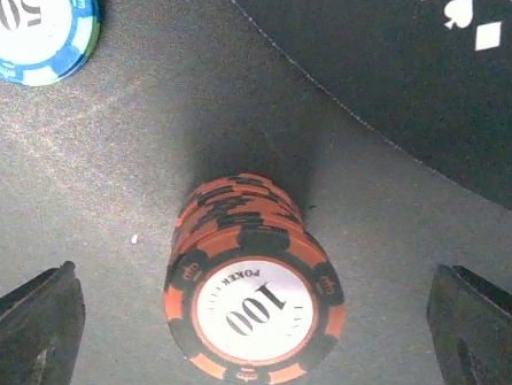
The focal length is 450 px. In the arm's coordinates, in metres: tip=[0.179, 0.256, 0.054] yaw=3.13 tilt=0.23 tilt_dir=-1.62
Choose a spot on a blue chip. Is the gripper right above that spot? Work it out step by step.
Blue chip: at (24, 10)
Spot straight below the gripper: (256, 288)
Gap right in the picture ~ -0.063 m
Gap up in the picture ~ 0.060 m
Picture right, in the arm's axes = (cos(yaw), sin(yaw)) = (cos(3.13), sin(3.13)) = (-1.000, 0.012)
Picture up, in the arm's axes = (-sin(yaw), cos(yaw)) = (-0.012, -1.000)
Move = gap right * picture right + gap up * picture up = -0.063 * (-1.000, 0.012) + 0.060 * (-0.012, -1.000) = (0.062, -0.061) m
New position = tip + move = (0.179, 0.256) + (0.062, -0.061) = (0.241, 0.195) m
Length of the move = sqrt(0.062**2 + (-0.061)**2) = 0.087 m
Lined up (within 0.02 m)? 0.087 >= 0.02, so no
